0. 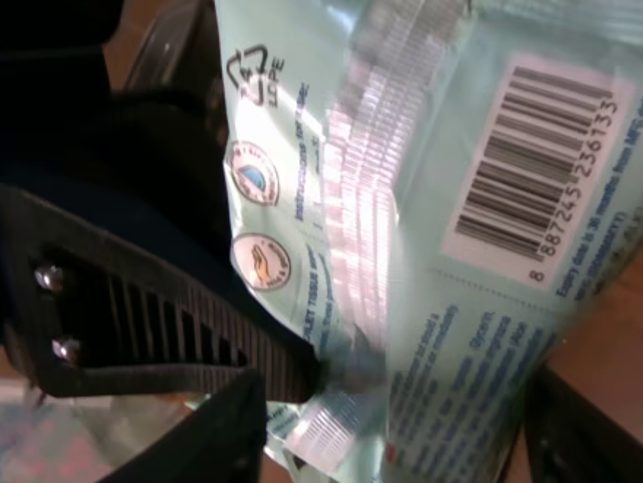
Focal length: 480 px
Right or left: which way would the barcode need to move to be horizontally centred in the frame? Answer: left
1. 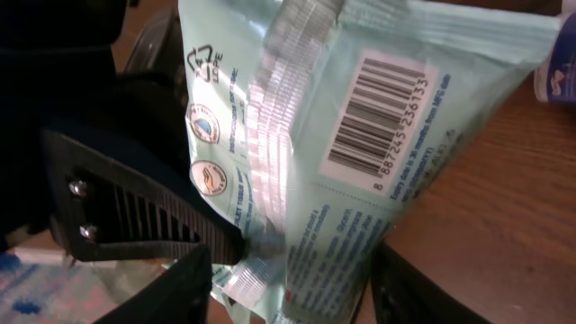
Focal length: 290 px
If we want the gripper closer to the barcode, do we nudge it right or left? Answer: right
